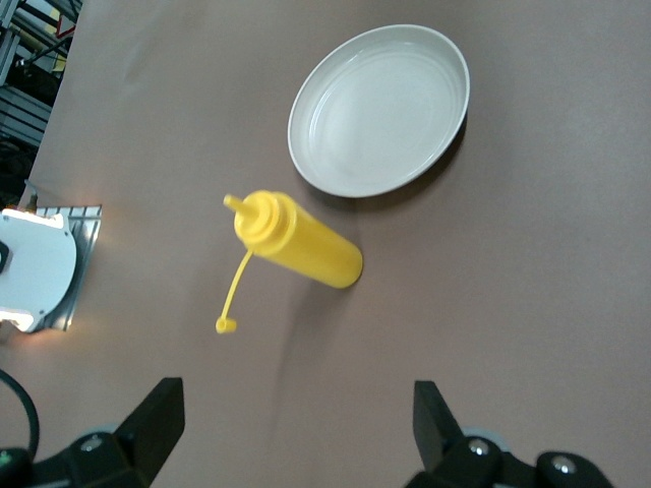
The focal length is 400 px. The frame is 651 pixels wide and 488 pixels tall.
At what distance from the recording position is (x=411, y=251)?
37.2cm

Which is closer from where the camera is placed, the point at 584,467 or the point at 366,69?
the point at 584,467

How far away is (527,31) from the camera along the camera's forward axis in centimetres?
38.0

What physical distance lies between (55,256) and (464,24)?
620 mm

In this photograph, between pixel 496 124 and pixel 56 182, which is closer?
pixel 496 124

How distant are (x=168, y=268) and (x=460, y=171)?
377 millimetres

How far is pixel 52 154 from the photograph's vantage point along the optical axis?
739mm

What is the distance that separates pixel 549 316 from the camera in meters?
0.307

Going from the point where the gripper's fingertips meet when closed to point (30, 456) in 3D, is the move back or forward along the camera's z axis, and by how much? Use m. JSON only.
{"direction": "back", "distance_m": 0.059}

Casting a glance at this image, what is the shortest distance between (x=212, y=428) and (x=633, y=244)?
0.422m

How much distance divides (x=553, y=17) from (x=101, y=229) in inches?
25.27

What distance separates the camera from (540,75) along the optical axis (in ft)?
1.189

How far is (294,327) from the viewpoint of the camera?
1.328 feet

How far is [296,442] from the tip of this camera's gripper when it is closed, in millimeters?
241

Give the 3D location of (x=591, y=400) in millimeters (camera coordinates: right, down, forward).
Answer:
(190, 111, 281)

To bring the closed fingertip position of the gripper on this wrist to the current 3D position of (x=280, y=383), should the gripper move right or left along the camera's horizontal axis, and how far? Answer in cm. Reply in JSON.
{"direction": "left", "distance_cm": 3.7}

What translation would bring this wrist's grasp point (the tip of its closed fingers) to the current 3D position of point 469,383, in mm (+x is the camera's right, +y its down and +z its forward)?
(126, 53, 156)

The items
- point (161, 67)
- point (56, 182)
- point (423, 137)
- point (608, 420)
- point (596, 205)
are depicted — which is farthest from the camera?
point (56, 182)

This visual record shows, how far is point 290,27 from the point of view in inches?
21.10

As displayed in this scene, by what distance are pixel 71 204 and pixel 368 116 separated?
21.14 inches

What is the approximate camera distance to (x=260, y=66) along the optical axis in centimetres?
54.1

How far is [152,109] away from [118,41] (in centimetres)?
23.6

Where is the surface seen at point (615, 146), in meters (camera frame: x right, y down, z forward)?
(0.235, -0.081, 0.318)

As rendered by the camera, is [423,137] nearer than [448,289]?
No

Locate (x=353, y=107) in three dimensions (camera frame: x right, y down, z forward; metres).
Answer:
(0.028, -0.156, 0.442)

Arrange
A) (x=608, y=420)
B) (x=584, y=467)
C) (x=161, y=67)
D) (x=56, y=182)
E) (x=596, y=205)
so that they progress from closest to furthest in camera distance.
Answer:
(x=584, y=467) → (x=608, y=420) → (x=596, y=205) → (x=161, y=67) → (x=56, y=182)

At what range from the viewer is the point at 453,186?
1.218 feet
